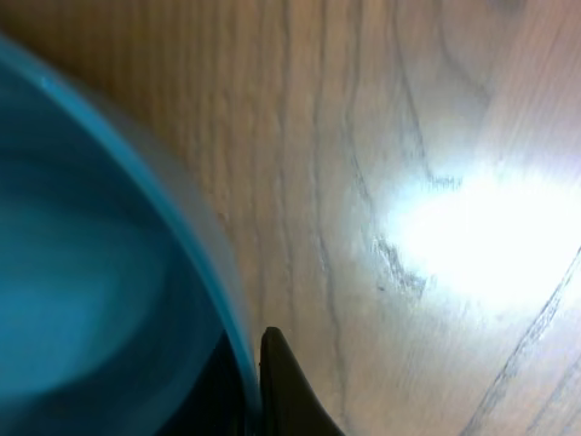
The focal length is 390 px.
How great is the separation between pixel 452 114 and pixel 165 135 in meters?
0.083

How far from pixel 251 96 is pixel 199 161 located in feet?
0.080

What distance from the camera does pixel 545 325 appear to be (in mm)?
147

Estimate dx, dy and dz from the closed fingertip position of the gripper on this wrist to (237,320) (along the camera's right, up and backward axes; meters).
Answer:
(-0.008, 0.000, -0.038)

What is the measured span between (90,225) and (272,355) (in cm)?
7.6

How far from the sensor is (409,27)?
10.8 cm

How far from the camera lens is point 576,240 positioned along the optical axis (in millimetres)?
136

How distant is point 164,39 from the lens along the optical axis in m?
0.102

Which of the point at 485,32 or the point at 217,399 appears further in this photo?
the point at 485,32

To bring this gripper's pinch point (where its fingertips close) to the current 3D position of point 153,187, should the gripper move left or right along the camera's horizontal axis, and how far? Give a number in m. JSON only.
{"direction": "left", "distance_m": 0.031}

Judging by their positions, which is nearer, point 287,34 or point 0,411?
point 287,34

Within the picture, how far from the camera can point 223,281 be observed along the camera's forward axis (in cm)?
12.7

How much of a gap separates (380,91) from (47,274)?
118mm

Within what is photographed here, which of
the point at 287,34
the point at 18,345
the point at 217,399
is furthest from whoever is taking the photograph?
the point at 18,345

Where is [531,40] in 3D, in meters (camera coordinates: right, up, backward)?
(0.065, 0.048, -0.112)

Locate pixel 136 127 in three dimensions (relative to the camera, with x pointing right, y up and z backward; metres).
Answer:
(-0.045, 0.026, -0.110)

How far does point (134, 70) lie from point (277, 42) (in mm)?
40

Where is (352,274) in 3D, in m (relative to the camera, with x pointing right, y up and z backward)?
(0.020, -0.019, -0.133)

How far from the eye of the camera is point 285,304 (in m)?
0.135

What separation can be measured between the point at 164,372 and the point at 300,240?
66 millimetres

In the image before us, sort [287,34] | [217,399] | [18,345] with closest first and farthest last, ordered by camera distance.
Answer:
[217,399]
[287,34]
[18,345]

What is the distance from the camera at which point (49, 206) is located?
0.114m

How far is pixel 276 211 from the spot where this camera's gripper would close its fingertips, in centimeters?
4.7

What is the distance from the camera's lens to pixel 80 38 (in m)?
0.100

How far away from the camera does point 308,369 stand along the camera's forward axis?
145 millimetres

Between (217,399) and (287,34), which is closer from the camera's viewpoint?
(217,399)

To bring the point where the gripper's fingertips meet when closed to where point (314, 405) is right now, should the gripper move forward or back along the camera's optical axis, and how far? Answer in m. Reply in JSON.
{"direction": "back", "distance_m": 0.034}
